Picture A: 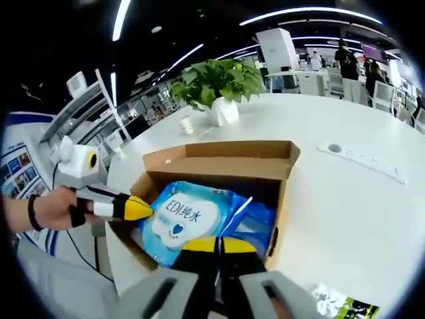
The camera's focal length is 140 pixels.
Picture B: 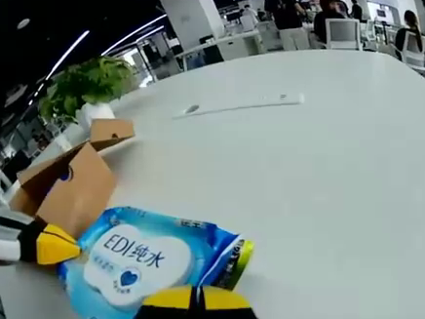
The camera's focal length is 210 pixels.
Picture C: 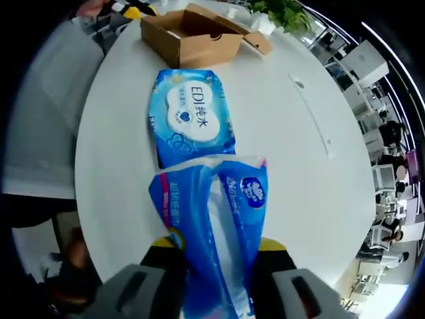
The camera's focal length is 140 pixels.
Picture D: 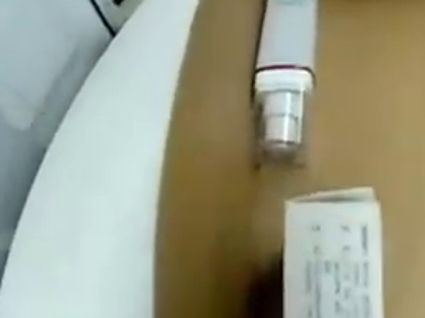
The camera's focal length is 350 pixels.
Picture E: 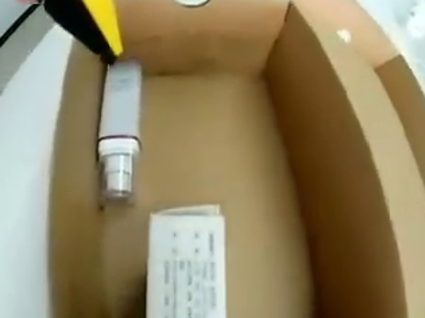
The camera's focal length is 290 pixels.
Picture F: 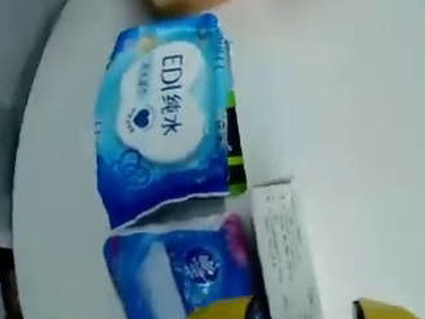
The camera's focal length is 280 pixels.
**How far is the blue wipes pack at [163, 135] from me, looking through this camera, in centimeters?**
20.3 cm

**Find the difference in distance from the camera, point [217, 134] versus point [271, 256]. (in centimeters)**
6.4 cm

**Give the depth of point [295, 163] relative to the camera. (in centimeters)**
21.0 cm

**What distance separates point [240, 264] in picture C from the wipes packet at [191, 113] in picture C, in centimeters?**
17.8 cm

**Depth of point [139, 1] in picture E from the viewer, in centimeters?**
17.9 cm

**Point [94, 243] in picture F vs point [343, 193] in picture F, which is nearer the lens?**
point [343, 193] in picture F

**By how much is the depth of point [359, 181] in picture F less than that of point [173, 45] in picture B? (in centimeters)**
500.0 cm

